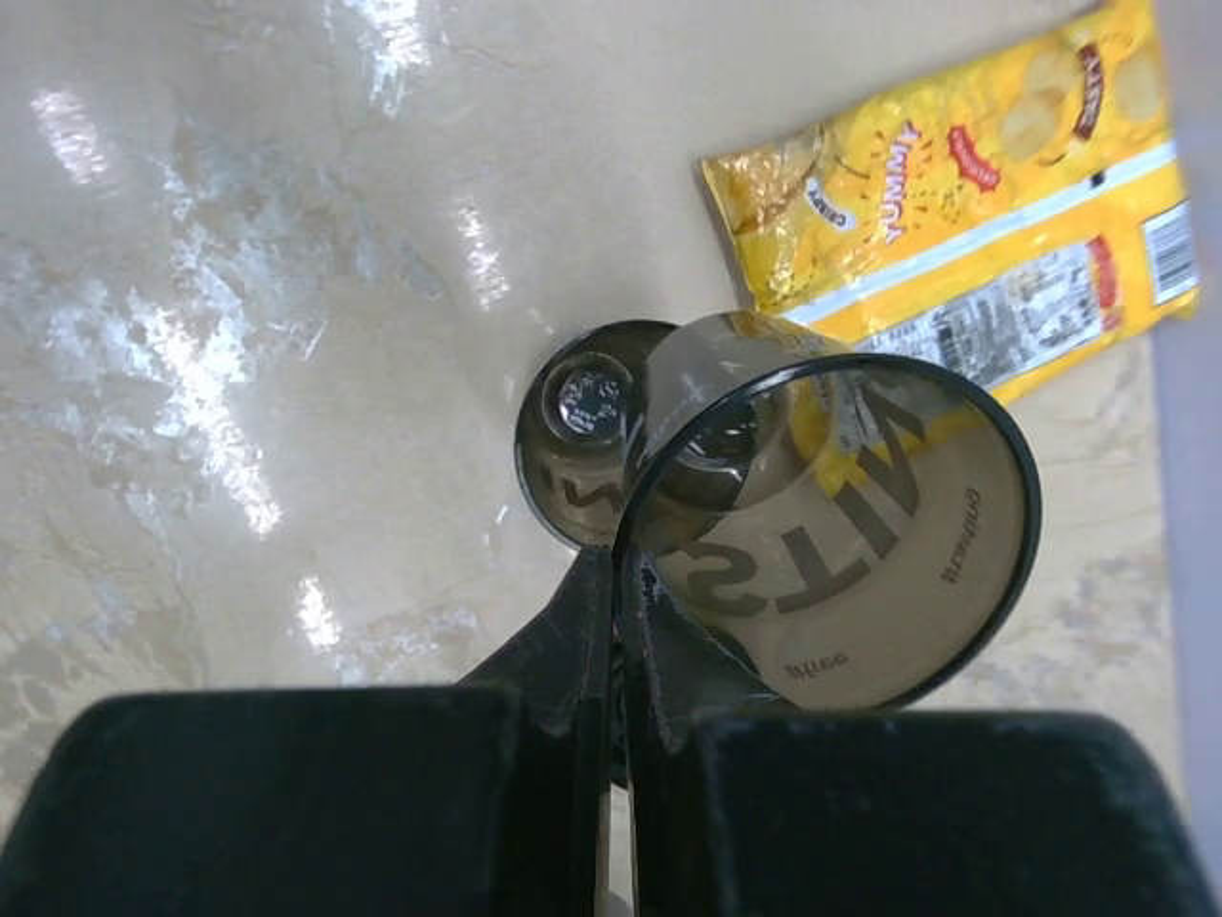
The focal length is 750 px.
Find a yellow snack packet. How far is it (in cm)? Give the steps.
Location: (982, 220)
Edge pixels: (924, 80), (1039, 380)
Size in the image = √((1039 - 924)² + (380 - 80)²) = 321 px
Physical size ≈ 15.5 cm
Distance = focal length · physical size / size in the image = 750 · 15.5 / 321 = 36.2 cm
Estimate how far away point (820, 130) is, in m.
0.33
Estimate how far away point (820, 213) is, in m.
0.34
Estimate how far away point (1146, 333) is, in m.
0.43
